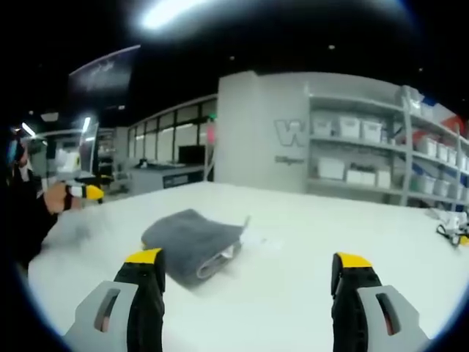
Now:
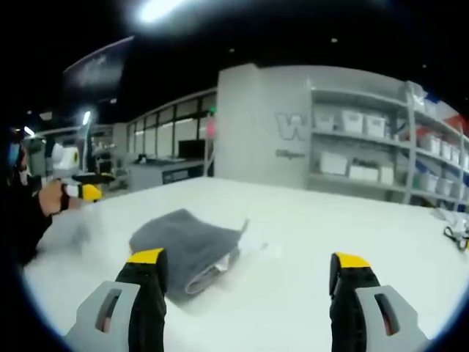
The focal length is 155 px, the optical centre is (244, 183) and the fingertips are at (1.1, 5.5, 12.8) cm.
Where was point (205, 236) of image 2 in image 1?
[211, 231]
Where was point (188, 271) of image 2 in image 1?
[199, 256]
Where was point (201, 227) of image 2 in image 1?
[207, 224]
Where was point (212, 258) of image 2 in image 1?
[219, 248]
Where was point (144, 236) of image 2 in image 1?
[157, 231]
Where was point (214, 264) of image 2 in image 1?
[220, 252]
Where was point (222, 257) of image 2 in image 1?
[227, 247]
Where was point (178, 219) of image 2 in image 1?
[186, 217]
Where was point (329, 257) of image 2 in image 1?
[331, 257]
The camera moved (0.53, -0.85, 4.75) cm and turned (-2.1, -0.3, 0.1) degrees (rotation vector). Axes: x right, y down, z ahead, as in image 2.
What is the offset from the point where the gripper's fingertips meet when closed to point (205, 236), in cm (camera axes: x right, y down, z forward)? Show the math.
Same point in image 1: (211, 231)
Lens distortion: too large to triangulate
Depth ≈ 25.2 cm
Right of the camera ≈ -6.8 cm
Down from the camera ≈ 9.2 cm
From the fingertips = (right, down, depth) - fingertips = (-6.8, 9.2, 25.2) - (1.1, 5.5, 12.8) = (-7.9, 3.7, 12.4) cm
Would the fingertips close on that exact spot? no
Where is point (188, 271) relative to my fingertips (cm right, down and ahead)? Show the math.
Same point in image 1: (199, 256)
Lens distortion: too large to triangulate
Depth ≈ 17.0 cm
Right of the camera ≈ -7.4 cm
Down from the camera ≈ 11.4 cm
From the fingertips = (right, down, depth) - fingertips = (-7.4, 11.4, 17.0) - (1.1, 5.5, 12.8) = (-8.5, 5.9, 4.2) cm
Would the fingertips close on that exact spot? no
